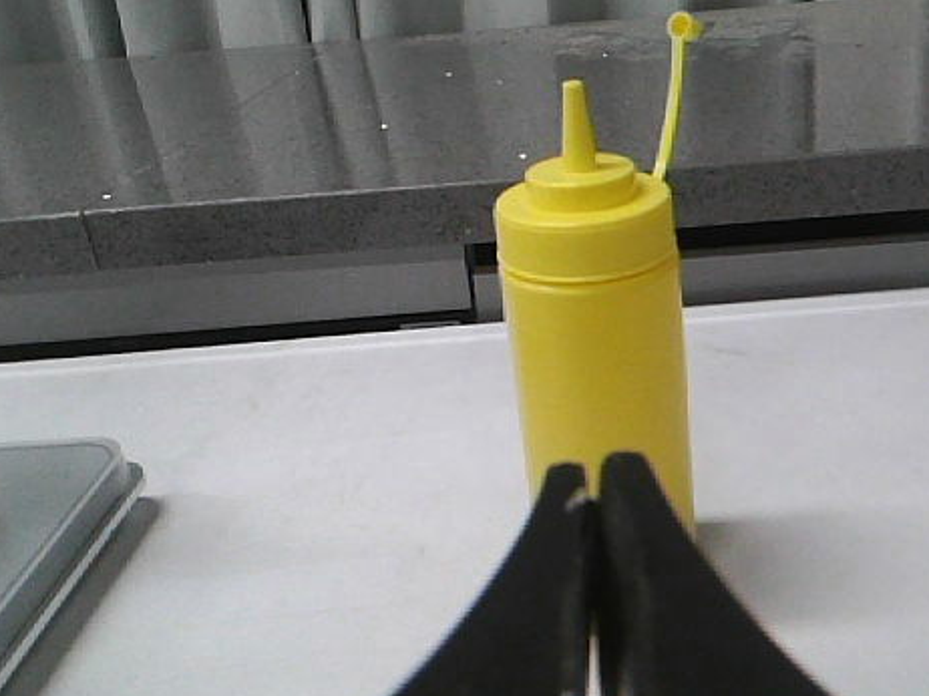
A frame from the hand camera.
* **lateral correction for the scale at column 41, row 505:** left
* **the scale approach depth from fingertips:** 0.262 m
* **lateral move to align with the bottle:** 0.006 m left
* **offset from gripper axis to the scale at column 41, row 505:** 0.240 m left / 0.175 m down
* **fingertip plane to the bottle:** 0.195 m
